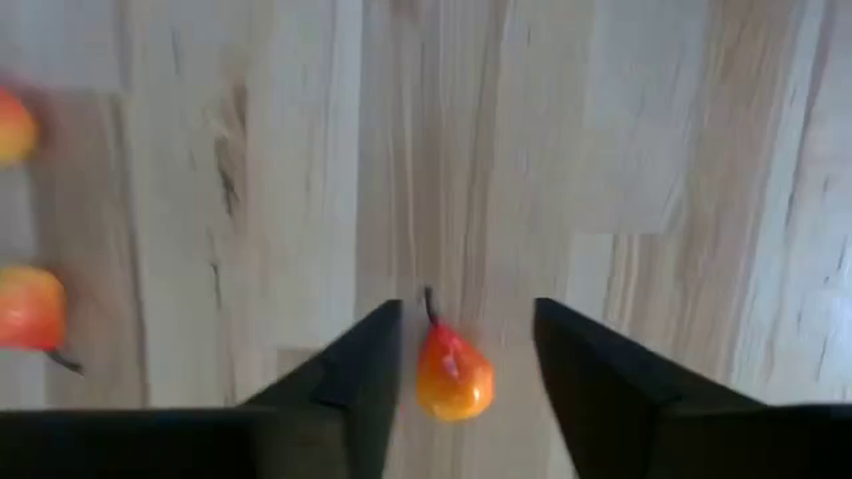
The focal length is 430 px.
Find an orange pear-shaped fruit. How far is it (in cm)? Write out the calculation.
Pixel: (454, 367)
Edge pixels: (420, 354), (481, 354)
Size in pixels = 481 - 420 = 61 px
True size: about 2.4 cm
Distance = focal length * true size / size in pixels = 430 * 2.4 / 61 = 16.9 cm
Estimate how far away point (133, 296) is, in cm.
17.7
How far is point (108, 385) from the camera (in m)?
0.18
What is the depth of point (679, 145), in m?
0.17
